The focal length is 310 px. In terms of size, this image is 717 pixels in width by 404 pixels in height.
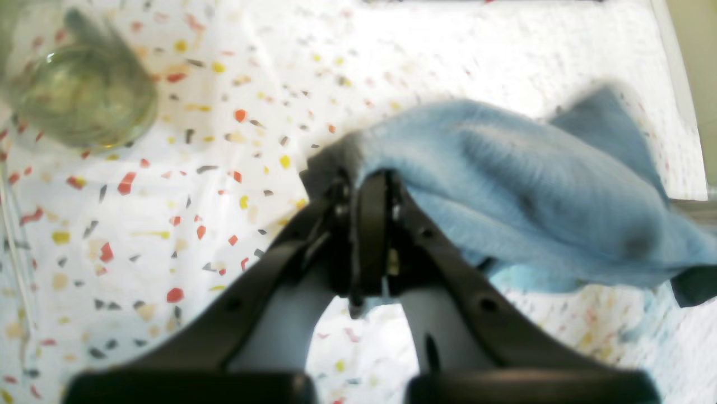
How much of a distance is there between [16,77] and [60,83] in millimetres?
31

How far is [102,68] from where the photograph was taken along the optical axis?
0.863 ft

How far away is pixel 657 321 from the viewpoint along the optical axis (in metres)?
0.424

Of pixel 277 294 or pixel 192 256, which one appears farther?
pixel 192 256

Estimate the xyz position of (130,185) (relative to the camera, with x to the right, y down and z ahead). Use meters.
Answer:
(-0.203, -0.017, 0.262)

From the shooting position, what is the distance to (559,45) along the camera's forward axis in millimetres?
414

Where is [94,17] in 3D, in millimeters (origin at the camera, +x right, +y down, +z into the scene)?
(-246, -171, 272)

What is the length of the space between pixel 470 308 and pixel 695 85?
772 mm

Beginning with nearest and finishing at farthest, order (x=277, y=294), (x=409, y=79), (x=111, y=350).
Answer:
(x=277, y=294)
(x=111, y=350)
(x=409, y=79)

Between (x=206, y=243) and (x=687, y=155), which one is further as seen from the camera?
(x=687, y=155)

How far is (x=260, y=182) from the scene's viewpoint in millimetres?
286

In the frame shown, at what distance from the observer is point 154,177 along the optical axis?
26.7cm

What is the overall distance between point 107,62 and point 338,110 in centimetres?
20.7

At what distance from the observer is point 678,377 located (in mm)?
419

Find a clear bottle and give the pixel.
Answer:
(79, 101)

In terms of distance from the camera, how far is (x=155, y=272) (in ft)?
0.842

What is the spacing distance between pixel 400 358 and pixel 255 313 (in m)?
0.287

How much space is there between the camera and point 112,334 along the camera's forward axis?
0.790 feet

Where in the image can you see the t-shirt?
(532,185)
